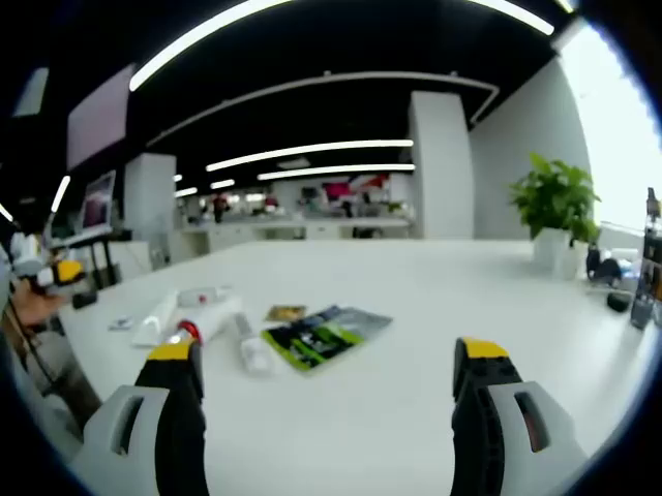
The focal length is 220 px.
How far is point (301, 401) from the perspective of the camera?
17.7 centimetres

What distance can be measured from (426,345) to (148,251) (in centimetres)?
243.7

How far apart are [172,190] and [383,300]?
175.74 inches

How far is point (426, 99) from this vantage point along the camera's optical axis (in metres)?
2.349

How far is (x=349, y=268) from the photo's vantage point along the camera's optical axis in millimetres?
631

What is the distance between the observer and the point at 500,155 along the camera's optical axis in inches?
88.53

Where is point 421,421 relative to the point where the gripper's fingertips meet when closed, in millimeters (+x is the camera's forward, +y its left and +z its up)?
(10, -71, -100)

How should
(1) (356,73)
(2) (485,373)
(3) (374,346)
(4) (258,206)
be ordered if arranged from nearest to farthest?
1. (2) (485,373)
2. (3) (374,346)
3. (1) (356,73)
4. (4) (258,206)

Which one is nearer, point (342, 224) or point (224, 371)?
point (224, 371)

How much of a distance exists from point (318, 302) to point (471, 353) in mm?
342

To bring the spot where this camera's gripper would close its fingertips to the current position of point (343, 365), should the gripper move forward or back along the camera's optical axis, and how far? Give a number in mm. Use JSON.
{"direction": "forward", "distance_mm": 103}

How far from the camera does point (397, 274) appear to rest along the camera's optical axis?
21.83 inches

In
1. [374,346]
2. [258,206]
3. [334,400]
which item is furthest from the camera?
[258,206]

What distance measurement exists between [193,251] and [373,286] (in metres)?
3.543

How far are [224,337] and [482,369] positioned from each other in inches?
12.39

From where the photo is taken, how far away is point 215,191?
4.716m

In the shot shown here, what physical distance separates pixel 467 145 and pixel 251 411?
3.411 m

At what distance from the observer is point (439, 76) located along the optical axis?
1.791 m

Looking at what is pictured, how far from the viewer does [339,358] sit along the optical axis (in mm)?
237

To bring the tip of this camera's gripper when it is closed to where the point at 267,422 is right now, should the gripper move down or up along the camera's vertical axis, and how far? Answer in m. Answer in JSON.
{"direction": "down", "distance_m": 0.101}

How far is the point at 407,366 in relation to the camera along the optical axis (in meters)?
0.220

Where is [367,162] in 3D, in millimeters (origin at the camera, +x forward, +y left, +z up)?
(4639, -863, 1908)

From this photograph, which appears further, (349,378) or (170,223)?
(170,223)

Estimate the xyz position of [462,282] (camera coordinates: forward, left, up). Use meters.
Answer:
(0.454, -0.320, -0.084)

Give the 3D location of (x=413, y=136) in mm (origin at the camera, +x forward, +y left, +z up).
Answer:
(2780, -1235, 1631)

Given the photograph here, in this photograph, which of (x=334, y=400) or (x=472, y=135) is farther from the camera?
(x=472, y=135)

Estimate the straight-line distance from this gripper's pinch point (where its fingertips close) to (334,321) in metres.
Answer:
0.204
